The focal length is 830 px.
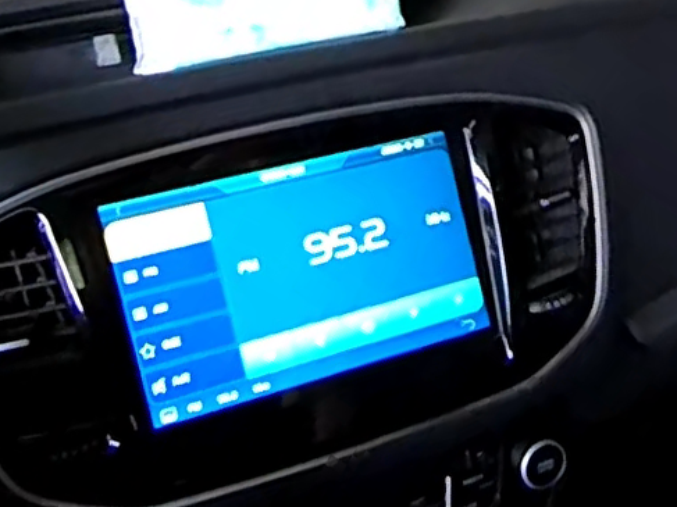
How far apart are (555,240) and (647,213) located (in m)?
0.073

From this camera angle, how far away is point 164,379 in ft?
1.368

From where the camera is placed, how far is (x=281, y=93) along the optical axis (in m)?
0.438

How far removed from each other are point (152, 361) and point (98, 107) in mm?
130

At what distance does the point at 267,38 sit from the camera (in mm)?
437

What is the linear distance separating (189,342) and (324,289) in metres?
0.077

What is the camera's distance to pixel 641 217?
1.760ft

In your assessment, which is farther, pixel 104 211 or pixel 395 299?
pixel 395 299

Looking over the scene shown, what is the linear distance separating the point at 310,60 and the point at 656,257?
0.854 feet

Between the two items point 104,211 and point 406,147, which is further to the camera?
point 406,147

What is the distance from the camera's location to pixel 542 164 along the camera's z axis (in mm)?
514

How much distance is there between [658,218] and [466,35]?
0.586ft

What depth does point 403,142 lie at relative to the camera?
0.465 m

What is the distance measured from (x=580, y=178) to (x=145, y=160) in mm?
256

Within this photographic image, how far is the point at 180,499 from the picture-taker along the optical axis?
1.334 feet

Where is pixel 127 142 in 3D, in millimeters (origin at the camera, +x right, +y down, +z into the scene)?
(-106, -56, 410)

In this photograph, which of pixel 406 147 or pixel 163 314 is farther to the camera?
pixel 406 147

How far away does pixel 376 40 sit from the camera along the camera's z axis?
1.512ft

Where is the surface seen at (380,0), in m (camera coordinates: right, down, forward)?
(0.022, -0.138, 0.456)

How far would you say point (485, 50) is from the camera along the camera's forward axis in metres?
0.490

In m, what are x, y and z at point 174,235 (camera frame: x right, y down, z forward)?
(-0.083, -0.009, 0.417)
